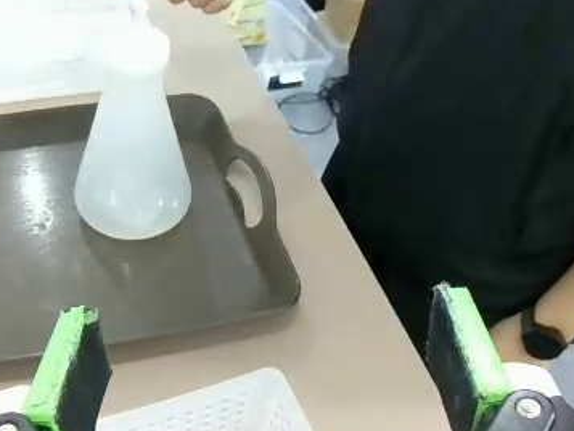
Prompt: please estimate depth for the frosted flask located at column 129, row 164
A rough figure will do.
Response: It's 44 cm away.

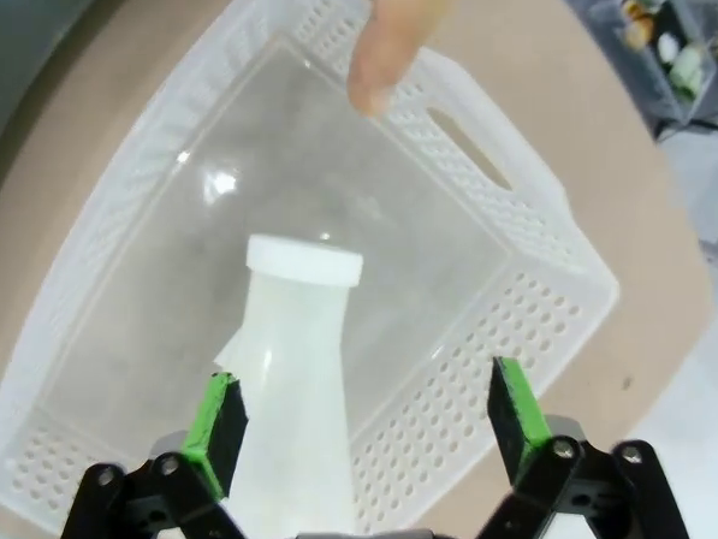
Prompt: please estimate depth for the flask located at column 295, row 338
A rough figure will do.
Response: It's 18 cm away.

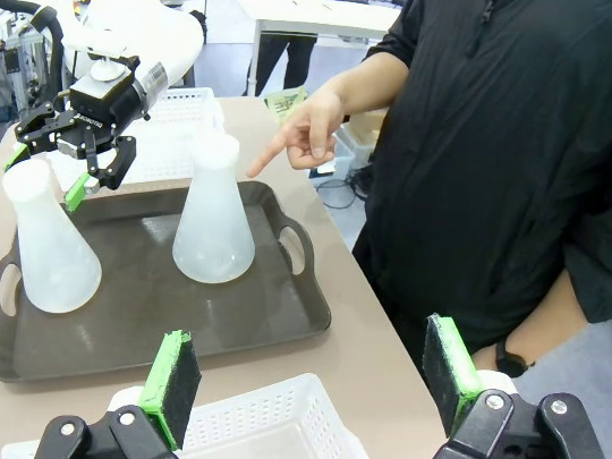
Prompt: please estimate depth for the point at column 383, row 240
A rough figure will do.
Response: It's 56 cm away.

